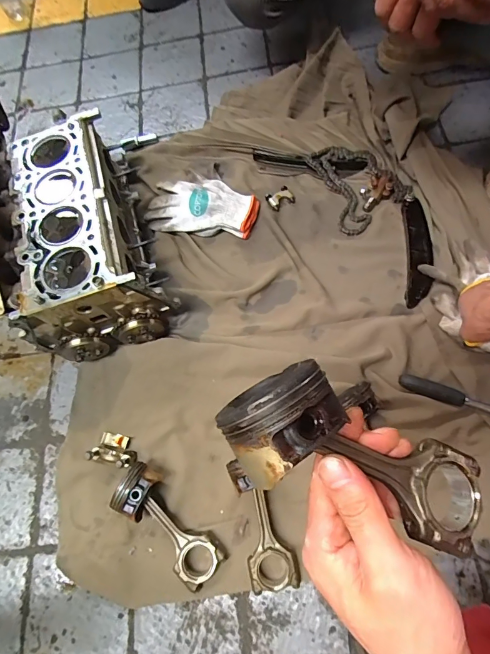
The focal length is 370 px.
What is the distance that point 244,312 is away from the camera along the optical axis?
2.079ft

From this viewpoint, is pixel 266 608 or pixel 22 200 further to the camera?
pixel 22 200

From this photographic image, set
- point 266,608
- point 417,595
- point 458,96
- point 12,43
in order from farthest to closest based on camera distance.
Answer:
1. point 12,43
2. point 458,96
3. point 266,608
4. point 417,595

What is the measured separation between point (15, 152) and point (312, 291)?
20.33 inches

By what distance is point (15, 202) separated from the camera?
547 millimetres

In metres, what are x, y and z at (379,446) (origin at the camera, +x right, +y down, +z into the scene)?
(0.085, 0.075, 0.232)

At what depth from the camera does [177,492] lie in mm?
535

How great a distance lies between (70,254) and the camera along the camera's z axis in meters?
0.51

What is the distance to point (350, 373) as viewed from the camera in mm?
566

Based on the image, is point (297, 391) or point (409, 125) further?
point (409, 125)

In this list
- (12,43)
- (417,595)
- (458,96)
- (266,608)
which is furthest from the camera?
(12,43)

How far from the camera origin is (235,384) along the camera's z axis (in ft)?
1.95

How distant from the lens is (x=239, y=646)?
466 mm

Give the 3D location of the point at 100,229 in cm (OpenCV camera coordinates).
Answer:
(-20.2, -13.7, 51.7)

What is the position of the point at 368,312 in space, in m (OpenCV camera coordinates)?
(0.203, -0.024, 0.607)

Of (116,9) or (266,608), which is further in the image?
(116,9)

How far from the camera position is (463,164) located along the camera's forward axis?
655 millimetres

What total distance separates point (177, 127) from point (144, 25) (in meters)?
0.29

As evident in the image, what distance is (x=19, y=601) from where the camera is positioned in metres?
0.50

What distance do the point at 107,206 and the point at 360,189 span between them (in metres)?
0.45

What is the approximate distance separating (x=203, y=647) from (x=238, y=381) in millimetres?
345

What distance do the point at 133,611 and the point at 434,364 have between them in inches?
21.65

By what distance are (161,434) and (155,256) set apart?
30.1 centimetres
